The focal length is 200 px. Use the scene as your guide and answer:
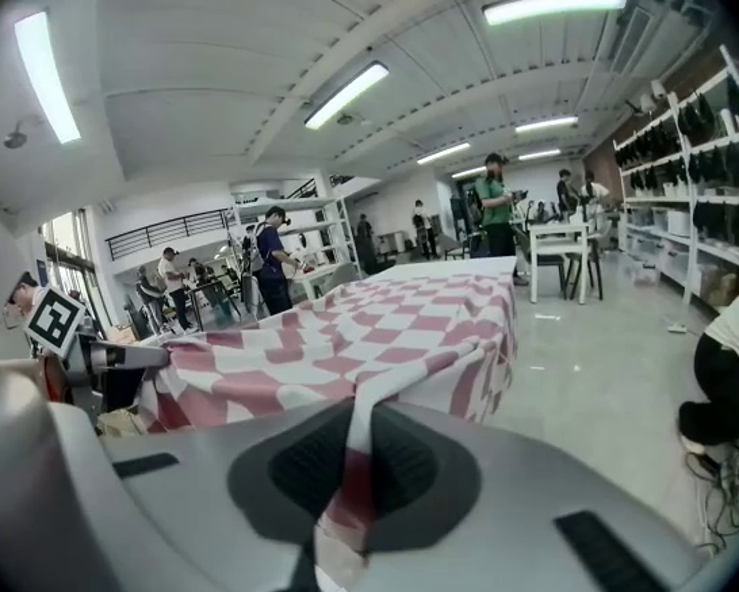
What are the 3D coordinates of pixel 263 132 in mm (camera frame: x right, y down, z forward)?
(-1480, -2305, 2187)

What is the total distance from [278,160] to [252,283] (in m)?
2.63

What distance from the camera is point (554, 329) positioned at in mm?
1385

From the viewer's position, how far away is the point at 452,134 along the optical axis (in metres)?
3.67

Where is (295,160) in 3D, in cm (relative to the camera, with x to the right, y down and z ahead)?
(-141.9, -262.8, 337.1)

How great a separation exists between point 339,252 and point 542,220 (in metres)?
5.76

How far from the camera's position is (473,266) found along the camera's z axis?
82.4 cm

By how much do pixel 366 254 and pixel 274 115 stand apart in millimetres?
2803

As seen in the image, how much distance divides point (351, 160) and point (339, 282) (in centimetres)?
331.0

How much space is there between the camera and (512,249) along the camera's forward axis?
220.6 centimetres

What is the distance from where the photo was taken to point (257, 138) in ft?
7.61

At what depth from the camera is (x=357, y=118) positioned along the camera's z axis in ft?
7.27

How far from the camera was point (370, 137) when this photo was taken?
3330 millimetres

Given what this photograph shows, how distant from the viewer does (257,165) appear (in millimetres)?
2846

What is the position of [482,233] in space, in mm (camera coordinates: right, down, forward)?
(1436, -790, 2335)

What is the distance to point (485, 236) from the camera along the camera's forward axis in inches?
91.78

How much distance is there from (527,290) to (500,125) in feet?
12.65
